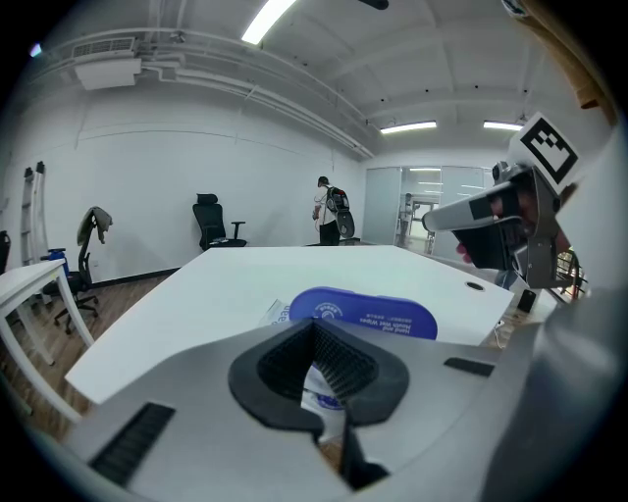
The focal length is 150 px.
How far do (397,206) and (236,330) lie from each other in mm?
4727

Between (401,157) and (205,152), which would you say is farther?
(401,157)

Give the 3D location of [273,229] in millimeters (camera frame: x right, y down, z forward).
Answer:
(-779, -372, 2819)

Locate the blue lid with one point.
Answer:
(362, 313)

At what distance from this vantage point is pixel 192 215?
1777mm

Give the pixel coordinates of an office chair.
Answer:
[211,224]

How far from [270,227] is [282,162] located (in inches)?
51.44

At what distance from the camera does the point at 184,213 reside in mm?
1689

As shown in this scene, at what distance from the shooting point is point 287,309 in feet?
0.63

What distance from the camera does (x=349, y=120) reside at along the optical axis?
289.2 cm

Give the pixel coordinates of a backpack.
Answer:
(340, 199)

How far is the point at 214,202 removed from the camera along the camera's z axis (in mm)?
1905

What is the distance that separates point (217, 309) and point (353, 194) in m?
4.78

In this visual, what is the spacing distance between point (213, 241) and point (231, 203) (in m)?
0.69

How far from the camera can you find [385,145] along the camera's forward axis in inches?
147.22

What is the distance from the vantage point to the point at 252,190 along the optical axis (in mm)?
2350

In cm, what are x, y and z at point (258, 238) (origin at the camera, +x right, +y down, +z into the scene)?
(-101.2, -18.9, 264.5)

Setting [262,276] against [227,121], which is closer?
[262,276]

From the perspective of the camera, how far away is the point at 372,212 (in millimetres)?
4494

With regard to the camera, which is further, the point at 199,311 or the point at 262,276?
the point at 262,276
